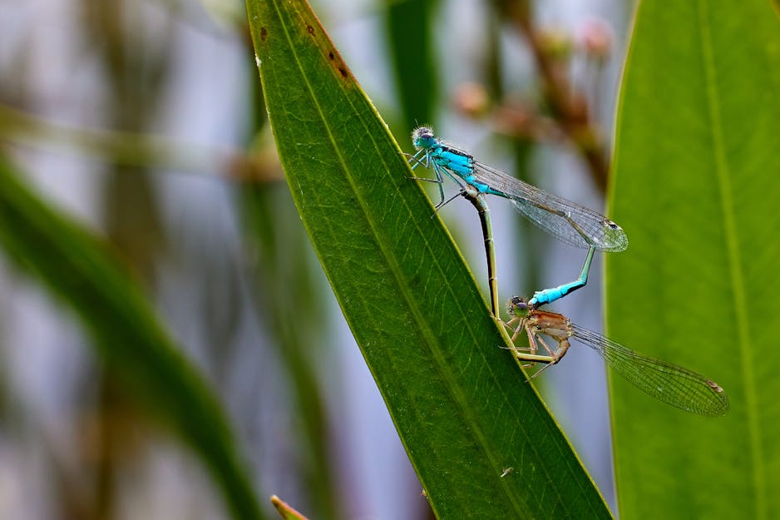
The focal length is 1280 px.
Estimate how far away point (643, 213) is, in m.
0.092
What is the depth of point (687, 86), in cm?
9.2
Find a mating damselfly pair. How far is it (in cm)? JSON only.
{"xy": [575, 235], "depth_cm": 13.1}
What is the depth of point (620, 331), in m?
0.093
